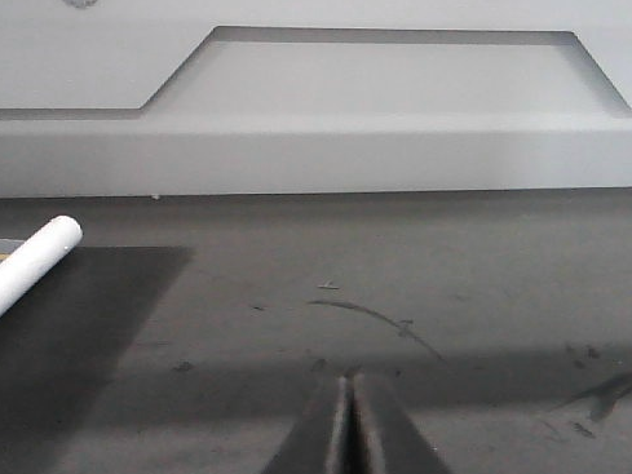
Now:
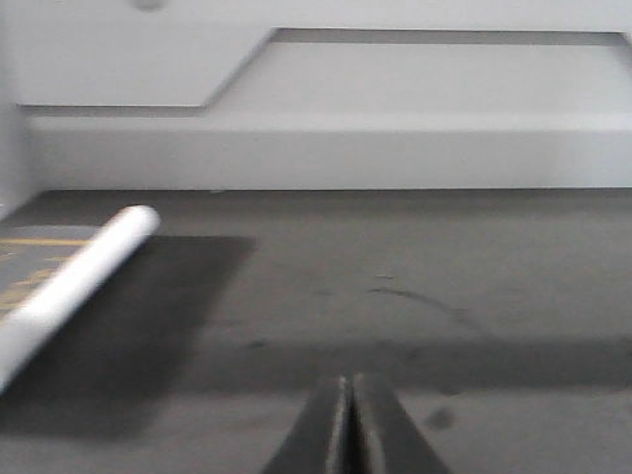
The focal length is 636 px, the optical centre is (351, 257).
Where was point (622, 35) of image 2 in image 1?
[570, 34]
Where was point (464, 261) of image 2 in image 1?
[409, 269]
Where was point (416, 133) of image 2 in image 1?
[363, 135]
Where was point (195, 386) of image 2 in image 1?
[109, 419]
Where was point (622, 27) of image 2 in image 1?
[570, 27]
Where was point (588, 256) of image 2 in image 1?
[536, 260]
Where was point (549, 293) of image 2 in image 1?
[495, 301]
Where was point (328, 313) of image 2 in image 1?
[263, 329]
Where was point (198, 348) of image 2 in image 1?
[117, 374]
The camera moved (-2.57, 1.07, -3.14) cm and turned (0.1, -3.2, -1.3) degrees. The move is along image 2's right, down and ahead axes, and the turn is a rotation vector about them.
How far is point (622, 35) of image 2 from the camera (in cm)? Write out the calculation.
In image 1: (570, 34)
Lens distortion: small
Without the rotation = (570, 34) rotated by (-0.1, 3.2, 1.3) degrees = (616, 36)
Parallax in x = 616 − 622 = -6 px, too small to triangulate
Estimated depth ≈ 95.5 cm
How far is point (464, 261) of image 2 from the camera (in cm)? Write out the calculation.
In image 1: (409, 269)
Lens distortion: small
Without the rotation = (409, 269) rotated by (-0.1, 3.2, 1.3) degrees = (445, 272)
Parallax in x = 445 − 464 = -19 px
Pixels from centre = 445 − 351 = 94 px
Depth = (focal length × move right − pixels from centre × move ahead) ÷ parallax = (636 × (-2.57) − 94 × (-3.14)) ÷ (-19) = (-1634.52 − (-295.16)) ÷ (-19) = -1339.36 ÷ (-19) = 70.5 cm
